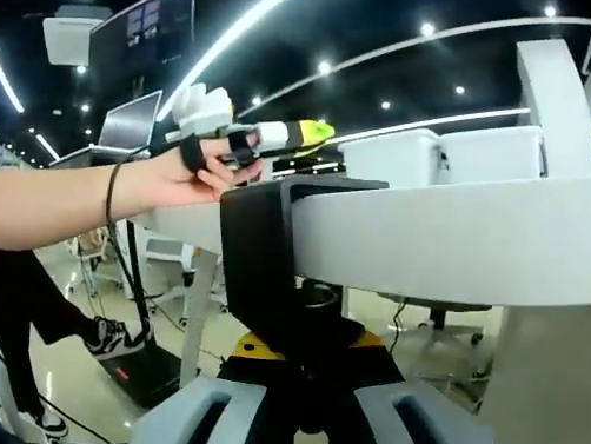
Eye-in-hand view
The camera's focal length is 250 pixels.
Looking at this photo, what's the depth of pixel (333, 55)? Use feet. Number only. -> 9.7
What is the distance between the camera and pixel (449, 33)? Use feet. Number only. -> 5.9
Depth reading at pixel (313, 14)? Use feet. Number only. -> 7.1
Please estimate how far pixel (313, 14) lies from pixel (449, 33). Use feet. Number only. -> 5.3
